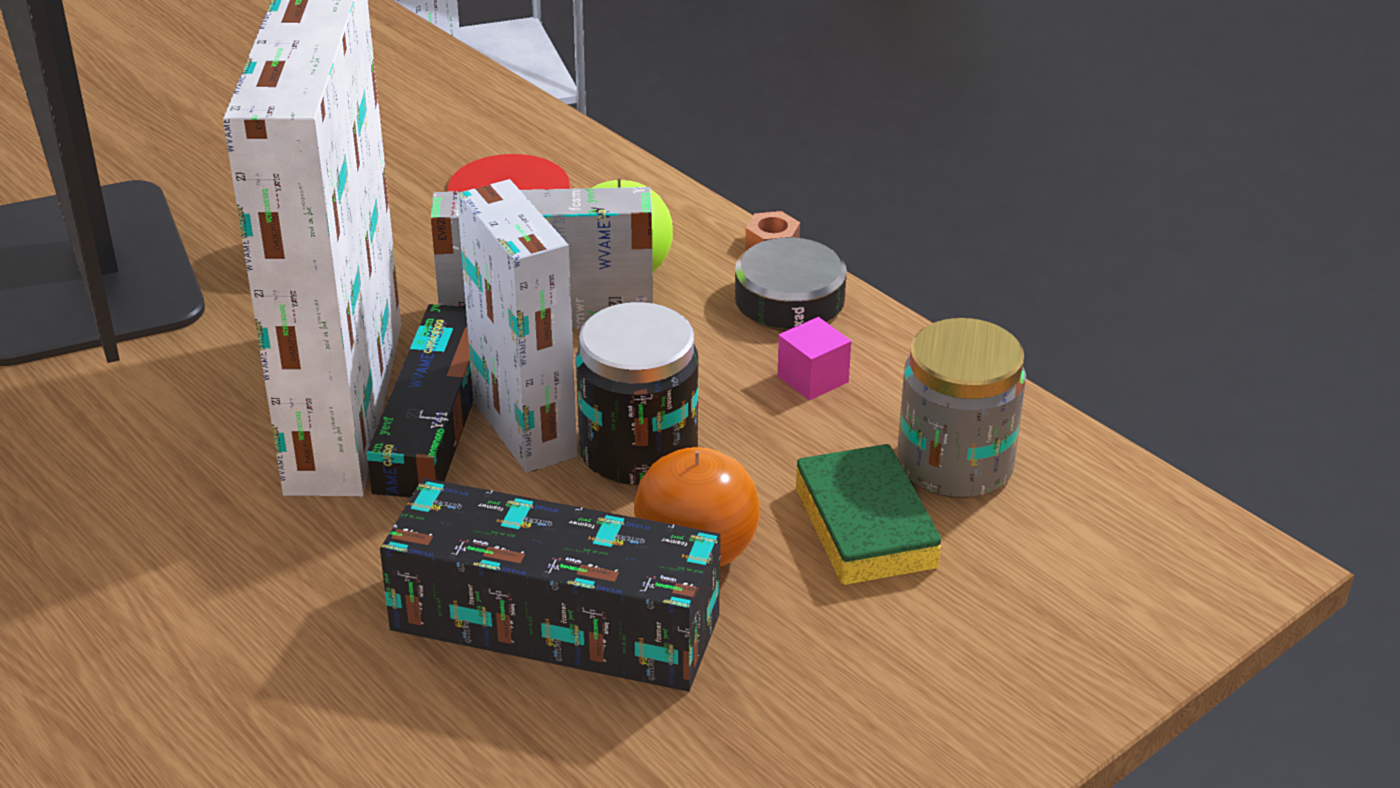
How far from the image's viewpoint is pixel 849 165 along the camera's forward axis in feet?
9.710

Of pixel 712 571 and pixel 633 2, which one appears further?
pixel 633 2

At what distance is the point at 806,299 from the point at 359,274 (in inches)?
13.61

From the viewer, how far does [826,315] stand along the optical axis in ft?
4.895

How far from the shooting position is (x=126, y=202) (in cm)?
161.7

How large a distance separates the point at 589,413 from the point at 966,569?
0.270 meters

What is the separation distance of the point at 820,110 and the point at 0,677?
2.084m

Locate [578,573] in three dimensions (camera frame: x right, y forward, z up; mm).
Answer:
(-72, 1175, -107)

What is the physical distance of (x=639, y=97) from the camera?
3.123 meters

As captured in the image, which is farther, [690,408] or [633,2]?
[633,2]

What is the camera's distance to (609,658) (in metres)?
1.194

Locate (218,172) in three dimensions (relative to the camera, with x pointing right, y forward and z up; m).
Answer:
(-0.409, 1.675, 0.188)

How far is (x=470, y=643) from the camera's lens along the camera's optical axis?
122.0 cm

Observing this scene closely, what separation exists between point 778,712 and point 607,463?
238 millimetres

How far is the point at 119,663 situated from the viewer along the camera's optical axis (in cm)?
121.0

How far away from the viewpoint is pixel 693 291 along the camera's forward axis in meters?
1.537

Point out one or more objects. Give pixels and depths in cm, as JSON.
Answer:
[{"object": "can", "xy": [789, 283], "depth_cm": 148.4}, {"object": "box", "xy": [519, 323], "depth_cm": 128.2}]
